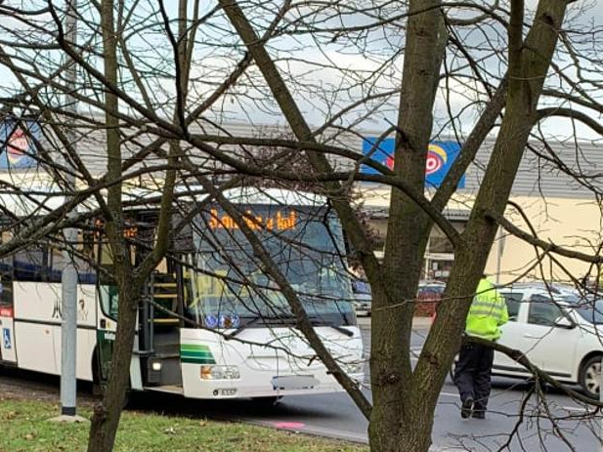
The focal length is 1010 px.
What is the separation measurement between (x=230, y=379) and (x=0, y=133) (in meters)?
7.41

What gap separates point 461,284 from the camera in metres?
3.33

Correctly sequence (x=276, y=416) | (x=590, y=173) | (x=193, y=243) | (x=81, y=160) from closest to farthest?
(x=590, y=173), (x=81, y=160), (x=193, y=243), (x=276, y=416)

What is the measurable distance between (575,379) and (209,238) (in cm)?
1093

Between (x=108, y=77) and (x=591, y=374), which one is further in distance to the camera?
(x=591, y=374)

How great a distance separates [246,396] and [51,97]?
316 inches

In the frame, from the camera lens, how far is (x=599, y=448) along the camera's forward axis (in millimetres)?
6622

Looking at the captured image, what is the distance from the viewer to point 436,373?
3.38 metres

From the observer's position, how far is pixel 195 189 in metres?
4.98

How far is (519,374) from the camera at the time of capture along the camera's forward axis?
12.0 meters

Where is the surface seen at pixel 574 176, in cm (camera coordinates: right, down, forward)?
(112, -20, 417)

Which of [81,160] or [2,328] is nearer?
[81,160]

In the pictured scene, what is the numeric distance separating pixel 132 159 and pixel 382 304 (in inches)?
60.3

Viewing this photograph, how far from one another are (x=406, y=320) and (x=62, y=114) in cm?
176

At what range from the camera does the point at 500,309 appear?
39.5ft

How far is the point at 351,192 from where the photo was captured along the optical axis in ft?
12.8

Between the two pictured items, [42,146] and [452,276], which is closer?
[452,276]

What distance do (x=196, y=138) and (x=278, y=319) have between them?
6.03ft

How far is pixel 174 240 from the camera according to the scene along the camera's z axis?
5586mm

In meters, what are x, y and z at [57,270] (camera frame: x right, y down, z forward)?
(-3.66, 0.67, 15.17)

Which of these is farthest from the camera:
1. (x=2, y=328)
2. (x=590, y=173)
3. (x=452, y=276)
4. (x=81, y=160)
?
(x=2, y=328)

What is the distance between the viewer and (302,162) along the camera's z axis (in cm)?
409

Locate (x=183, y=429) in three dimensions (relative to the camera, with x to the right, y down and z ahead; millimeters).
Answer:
(-1282, 2204, 10977)
